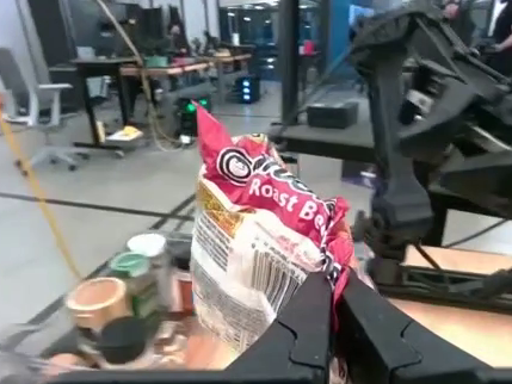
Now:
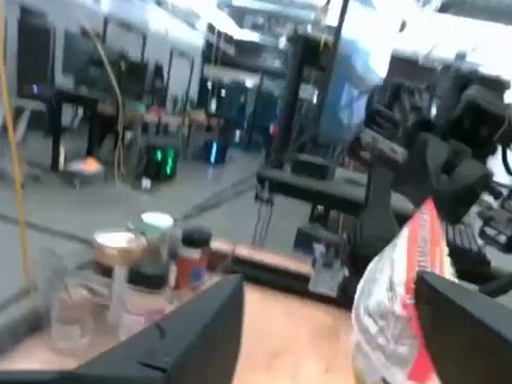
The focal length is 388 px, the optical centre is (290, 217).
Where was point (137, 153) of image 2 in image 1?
[171, 108]
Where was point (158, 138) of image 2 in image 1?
[187, 88]
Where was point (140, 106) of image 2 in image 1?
[160, 60]
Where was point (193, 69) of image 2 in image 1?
[208, 2]
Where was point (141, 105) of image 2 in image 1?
[161, 58]
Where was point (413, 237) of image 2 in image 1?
moved
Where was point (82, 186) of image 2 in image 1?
[127, 154]
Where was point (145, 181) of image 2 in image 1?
[183, 138]
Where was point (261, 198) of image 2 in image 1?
[283, 158]
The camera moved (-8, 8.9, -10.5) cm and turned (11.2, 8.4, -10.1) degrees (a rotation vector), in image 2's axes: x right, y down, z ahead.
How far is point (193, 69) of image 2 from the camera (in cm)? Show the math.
Same point in image 1: (208, 2)
Lens distortion: small
With the camera's turn undone = (208, 2) rotated by (-11.2, -8.4, 10.1) degrees = (188, 72)
Disparity in x = 188 - 193 = -5 px, too small to triangulate
Estimated depth ~ 489.2 cm
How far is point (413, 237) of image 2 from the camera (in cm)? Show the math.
Same point in image 1: it moved, so can't triangulate
Estimated depth ~ 13.8 cm
